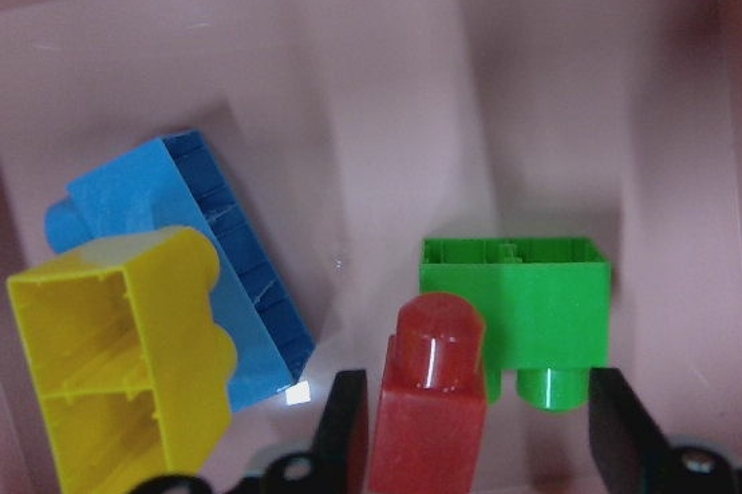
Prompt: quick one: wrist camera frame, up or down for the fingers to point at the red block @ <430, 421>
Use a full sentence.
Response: To be aimed dead at the red block @ <430, 421>, I should move in my camera view down.

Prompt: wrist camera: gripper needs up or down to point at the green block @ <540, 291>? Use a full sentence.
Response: In the gripper's camera frame, the direction toward the green block @ <540, 291> is up.

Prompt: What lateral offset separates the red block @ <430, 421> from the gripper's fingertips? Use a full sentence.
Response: I need to move sideways to line up with the red block @ <430, 421>, and the move is 12 mm left.

